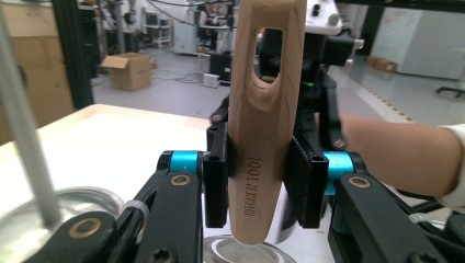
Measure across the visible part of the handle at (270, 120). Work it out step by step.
Actual span ≈ 2.4 cm
Opposite edges: (228, 117), (294, 123)
Span in the image = √((294 - 228)² + (123 - 117)²) = 66 px
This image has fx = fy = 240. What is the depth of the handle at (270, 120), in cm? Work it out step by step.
Distance from the camera = focal length × actual span / span in the image = 240 × 2.4 / 66 = 8.7 cm
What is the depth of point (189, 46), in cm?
459.8
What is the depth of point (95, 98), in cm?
234.4
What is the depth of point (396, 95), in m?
3.405
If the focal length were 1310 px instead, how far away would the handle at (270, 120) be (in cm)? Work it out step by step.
Distance from the camera = focal length × actual span / span in the image = 1310 × 2.4 / 66 = 47.6 cm
